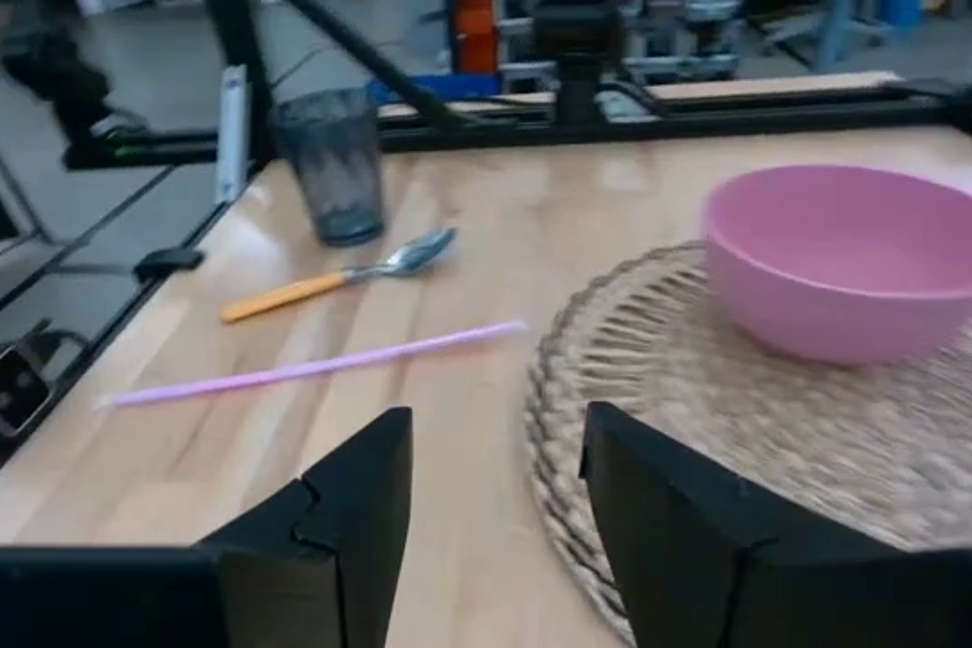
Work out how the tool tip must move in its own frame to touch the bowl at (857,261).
Go 258 millimeters right, 35 millimeters down and 266 millimeters forward.

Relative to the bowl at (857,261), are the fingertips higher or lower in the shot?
In the shot, the fingertips appear lower than the bowl at (857,261).

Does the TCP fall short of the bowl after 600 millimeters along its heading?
no

